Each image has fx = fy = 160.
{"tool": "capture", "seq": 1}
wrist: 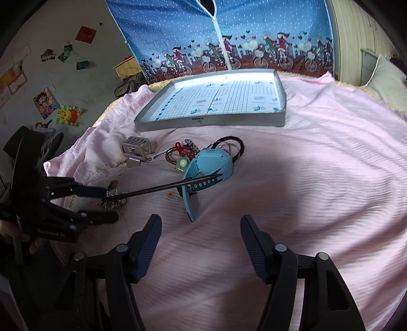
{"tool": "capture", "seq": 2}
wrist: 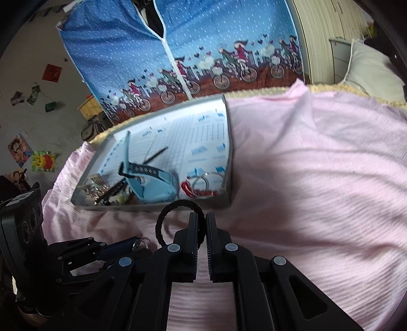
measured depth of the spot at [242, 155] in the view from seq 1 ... 23 cm
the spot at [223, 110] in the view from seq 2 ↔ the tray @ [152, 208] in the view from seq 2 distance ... 24 cm
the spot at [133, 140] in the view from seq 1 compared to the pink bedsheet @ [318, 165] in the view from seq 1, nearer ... the pink bedsheet @ [318, 165] in the view from seq 1
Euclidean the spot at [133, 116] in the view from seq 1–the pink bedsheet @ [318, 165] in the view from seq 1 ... 47 cm
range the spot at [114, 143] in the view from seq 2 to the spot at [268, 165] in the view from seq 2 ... 41 cm
